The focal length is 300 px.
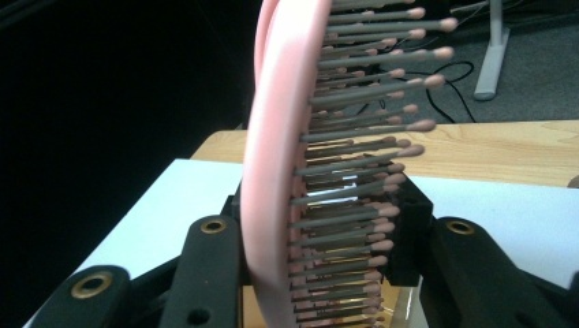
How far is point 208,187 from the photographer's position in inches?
16.80

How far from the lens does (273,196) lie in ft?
0.193

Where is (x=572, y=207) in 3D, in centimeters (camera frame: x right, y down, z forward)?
(19.6, 3.0, 20.4)

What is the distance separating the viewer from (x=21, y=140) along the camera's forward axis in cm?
86.3

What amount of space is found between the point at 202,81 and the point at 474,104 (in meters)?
1.139

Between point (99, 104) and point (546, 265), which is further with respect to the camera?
point (99, 104)

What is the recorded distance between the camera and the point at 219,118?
1410 mm

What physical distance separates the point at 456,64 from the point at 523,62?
258 millimetres

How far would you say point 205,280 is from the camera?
0.056 m

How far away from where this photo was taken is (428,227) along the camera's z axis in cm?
7.5

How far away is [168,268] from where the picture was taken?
68 millimetres

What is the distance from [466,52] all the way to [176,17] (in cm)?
134.1

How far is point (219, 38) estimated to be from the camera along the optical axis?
4.104ft

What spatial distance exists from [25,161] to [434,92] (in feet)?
5.088

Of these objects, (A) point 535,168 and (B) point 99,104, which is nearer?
(A) point 535,168

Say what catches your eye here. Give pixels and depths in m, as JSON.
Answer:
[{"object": "pink hairbrush", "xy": [273, 170], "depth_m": 0.057}]

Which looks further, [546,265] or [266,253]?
[546,265]

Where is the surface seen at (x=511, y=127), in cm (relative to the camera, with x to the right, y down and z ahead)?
(22.2, -3.6, 29.5)
